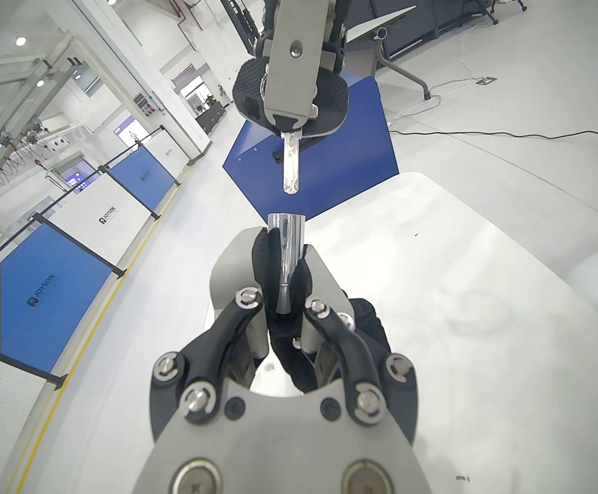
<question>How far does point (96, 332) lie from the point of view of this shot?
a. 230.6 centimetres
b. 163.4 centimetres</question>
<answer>a</answer>
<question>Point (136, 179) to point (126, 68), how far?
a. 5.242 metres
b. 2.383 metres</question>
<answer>b</answer>
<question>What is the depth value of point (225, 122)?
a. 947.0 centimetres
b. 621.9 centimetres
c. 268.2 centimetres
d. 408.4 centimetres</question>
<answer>b</answer>
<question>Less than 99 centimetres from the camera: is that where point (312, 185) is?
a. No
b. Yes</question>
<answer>b</answer>
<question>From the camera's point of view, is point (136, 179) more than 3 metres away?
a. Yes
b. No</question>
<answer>a</answer>
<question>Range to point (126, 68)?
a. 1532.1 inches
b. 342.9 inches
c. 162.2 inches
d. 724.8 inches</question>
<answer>c</answer>
